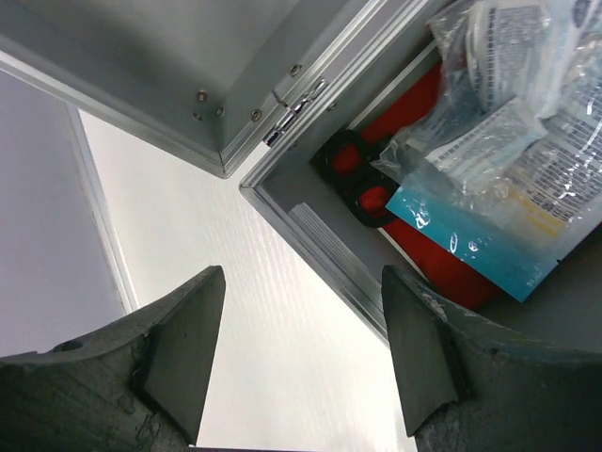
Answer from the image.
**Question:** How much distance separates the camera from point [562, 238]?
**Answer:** 0.191 m from the camera.

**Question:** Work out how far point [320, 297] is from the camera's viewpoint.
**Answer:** 0.281 m.

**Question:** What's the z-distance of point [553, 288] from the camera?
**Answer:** Its depth is about 0.202 m.

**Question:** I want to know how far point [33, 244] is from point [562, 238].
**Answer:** roughly 0.384 m

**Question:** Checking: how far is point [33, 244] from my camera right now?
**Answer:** It's 0.307 m away.

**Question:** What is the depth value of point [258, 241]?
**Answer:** Looks like 0.282 m.

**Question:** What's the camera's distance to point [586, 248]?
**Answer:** The camera is 0.204 m from point [586, 248].

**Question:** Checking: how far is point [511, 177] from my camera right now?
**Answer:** Approximately 0.190 m.

